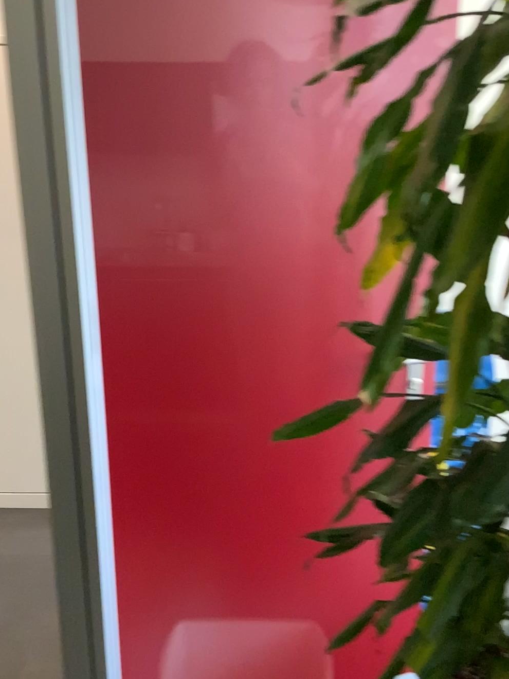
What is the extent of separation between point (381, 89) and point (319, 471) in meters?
0.92

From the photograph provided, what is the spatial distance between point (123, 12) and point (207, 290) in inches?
22.9

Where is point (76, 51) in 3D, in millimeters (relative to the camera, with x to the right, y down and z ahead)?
(-337, -545, 1570)

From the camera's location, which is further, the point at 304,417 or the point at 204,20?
the point at 204,20

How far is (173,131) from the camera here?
1.70m

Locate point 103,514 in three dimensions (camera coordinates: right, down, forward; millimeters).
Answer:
(-339, 393, 1826)

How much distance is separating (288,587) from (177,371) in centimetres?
67

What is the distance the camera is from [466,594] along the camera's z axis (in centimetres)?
99

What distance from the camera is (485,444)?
98cm

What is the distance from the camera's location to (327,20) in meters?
1.76

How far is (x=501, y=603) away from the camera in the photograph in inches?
39.2

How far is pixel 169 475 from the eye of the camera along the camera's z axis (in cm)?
188

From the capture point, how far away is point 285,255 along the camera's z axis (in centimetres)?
186

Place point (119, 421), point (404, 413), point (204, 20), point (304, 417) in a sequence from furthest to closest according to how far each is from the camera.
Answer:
1. point (119, 421)
2. point (204, 20)
3. point (304, 417)
4. point (404, 413)

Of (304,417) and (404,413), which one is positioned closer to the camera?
(404,413)

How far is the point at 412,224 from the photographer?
873 millimetres

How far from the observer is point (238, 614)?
2051 millimetres

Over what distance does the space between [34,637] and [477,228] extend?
2.34 meters

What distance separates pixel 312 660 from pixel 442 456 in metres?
1.31

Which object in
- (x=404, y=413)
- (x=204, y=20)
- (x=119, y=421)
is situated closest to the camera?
(x=404, y=413)

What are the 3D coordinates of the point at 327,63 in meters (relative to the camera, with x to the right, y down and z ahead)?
(0.16, -0.60, 1.79)

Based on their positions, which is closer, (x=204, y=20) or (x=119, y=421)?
(x=204, y=20)

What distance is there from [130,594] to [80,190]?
97cm
